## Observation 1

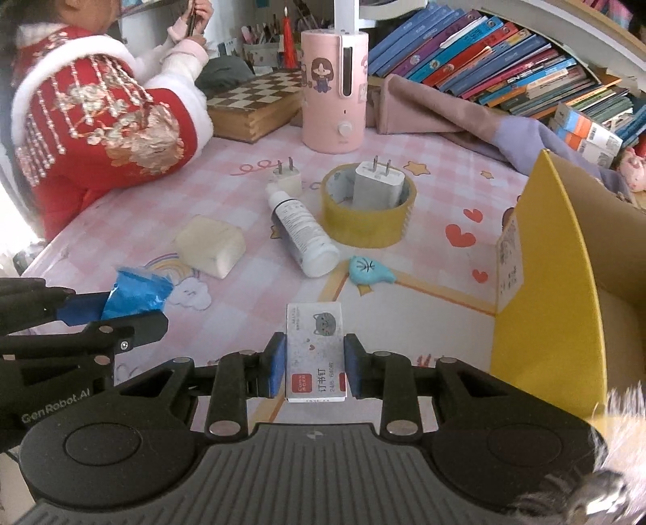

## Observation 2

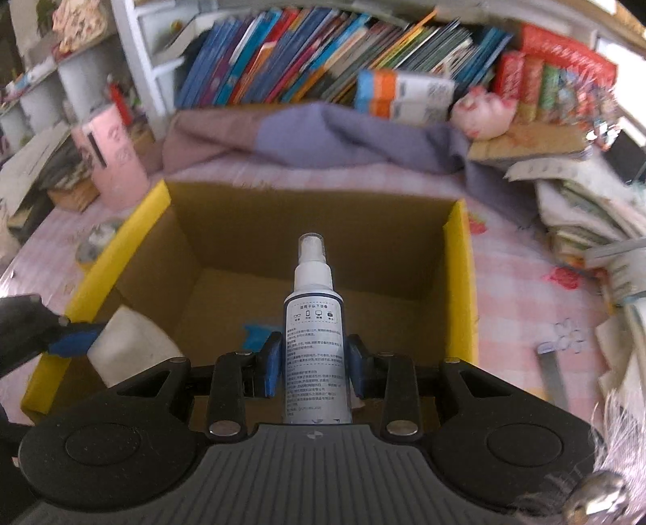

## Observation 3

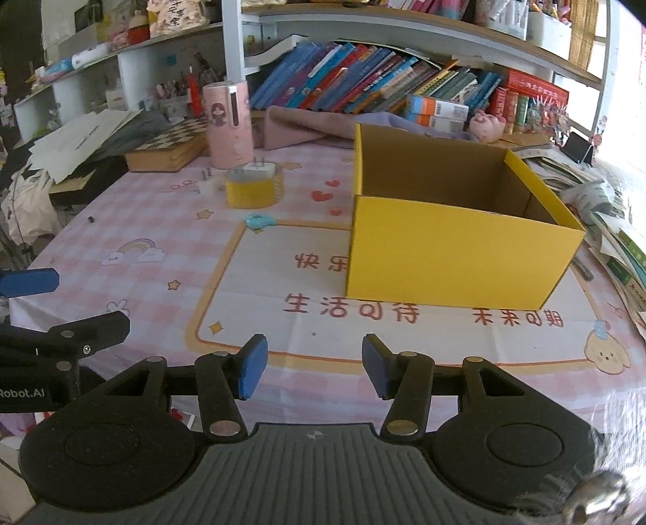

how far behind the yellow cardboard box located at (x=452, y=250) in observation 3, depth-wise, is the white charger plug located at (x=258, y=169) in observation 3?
roughly 17.5 centimeters
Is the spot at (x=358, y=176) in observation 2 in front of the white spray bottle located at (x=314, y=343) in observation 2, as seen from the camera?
no
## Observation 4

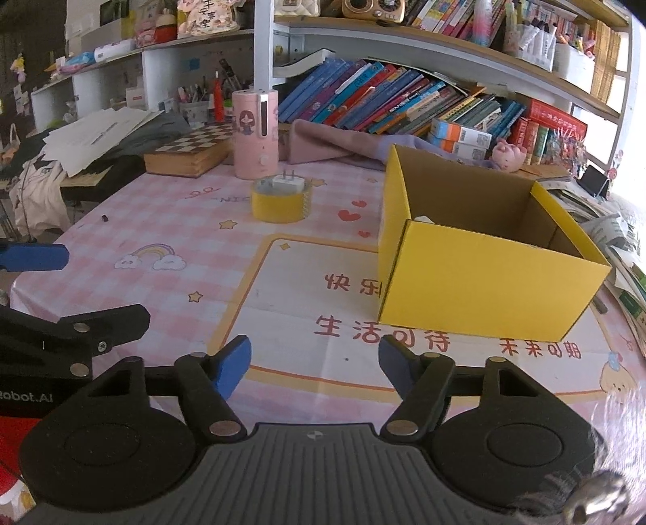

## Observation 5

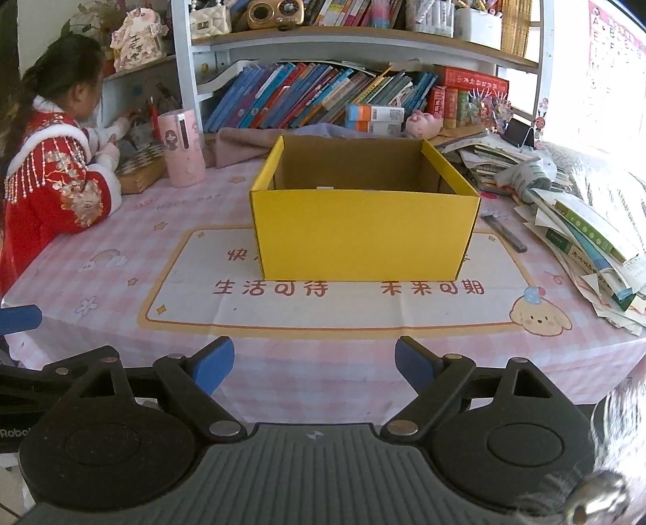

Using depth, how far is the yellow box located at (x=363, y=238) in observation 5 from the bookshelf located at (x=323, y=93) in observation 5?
roughly 58.9 centimeters
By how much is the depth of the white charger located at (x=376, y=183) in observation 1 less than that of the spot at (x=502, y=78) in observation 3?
29.1 centimeters
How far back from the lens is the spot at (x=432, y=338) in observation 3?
roughly 26.7 centimeters
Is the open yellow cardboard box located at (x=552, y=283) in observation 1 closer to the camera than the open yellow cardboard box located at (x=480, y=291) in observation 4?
yes
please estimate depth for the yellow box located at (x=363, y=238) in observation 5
roughly 31.6 centimeters
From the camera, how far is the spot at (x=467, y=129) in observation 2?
roughly 35.0 centimeters
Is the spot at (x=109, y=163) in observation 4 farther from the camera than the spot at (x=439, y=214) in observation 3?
yes
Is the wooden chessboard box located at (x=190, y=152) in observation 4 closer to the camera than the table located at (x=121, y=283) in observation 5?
no
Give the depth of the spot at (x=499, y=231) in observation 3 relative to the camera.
roughly 22.1 centimeters
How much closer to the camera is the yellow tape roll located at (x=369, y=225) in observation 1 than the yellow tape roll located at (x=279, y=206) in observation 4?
15.2 centimeters
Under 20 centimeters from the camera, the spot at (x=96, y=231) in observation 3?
no
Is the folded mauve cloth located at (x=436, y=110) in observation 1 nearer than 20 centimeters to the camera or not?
no
